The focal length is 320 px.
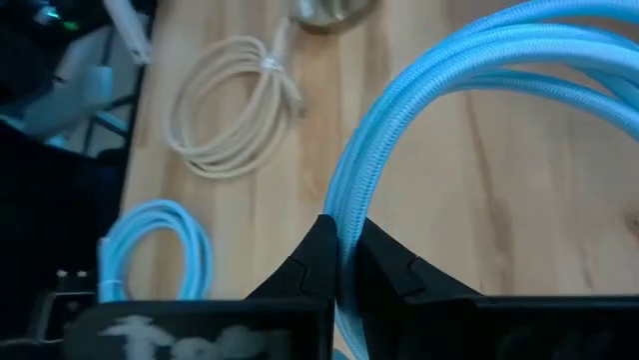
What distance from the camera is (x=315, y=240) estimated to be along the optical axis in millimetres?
86

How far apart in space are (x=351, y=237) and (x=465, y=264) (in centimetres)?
15.3

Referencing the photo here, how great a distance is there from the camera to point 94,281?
34.0 cm

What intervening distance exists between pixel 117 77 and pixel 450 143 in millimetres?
464

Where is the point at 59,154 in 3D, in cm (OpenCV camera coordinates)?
(-32.0, -3.1, 40.1)

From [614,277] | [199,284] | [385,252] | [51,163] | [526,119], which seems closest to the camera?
[385,252]

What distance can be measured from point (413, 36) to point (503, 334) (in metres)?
0.28

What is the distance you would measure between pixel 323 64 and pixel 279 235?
16.3 centimetres

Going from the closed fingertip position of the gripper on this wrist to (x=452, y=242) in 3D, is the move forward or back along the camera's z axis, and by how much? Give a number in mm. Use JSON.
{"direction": "forward", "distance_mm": 109}

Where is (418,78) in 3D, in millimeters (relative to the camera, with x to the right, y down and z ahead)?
(29, -28, 92)

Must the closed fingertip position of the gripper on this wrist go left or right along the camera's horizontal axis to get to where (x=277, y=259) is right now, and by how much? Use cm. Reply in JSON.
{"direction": "left", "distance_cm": 4.4}

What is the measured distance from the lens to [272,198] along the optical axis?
0.950 feet

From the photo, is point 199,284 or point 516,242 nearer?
point 516,242

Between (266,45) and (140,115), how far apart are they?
19.3 centimetres

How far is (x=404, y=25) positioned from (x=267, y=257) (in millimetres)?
231

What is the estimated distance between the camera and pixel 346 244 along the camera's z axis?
0.09 metres

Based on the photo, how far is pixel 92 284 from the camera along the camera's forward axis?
0.34 m

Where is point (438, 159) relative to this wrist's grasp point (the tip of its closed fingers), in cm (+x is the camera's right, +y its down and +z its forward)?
(7.8, -3.3, 12.8)

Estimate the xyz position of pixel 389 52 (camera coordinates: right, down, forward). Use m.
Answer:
(0.063, -0.109, 0.280)

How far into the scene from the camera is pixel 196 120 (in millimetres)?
363

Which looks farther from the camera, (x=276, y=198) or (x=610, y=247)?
(x=276, y=198)

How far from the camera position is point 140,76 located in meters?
0.44

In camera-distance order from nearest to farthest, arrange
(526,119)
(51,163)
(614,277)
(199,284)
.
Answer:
(614,277)
(526,119)
(199,284)
(51,163)

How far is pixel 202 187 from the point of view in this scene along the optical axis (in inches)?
12.96

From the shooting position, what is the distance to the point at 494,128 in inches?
8.91

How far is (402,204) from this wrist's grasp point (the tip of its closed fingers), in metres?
0.14
